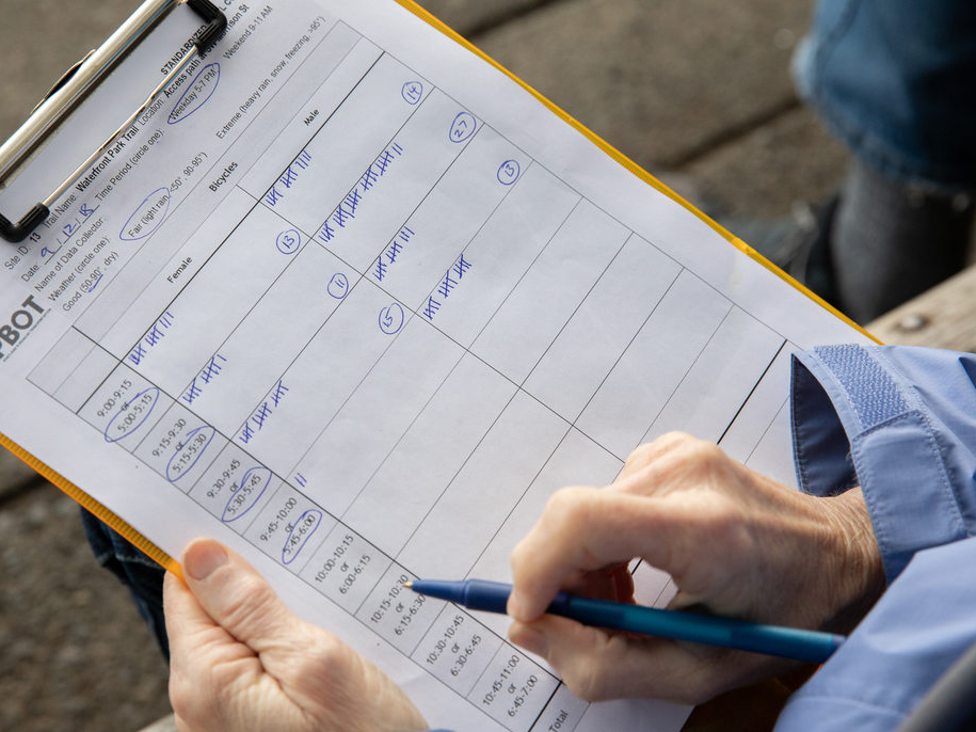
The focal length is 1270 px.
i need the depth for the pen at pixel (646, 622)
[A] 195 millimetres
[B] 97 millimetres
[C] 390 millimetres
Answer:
[C]
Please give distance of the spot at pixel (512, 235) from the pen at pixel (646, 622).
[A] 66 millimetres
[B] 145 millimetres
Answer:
[B]
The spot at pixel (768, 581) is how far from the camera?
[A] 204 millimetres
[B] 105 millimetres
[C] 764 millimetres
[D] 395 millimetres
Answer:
[D]
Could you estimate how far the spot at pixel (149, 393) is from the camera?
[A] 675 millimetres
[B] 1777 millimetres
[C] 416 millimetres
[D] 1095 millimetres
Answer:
[C]
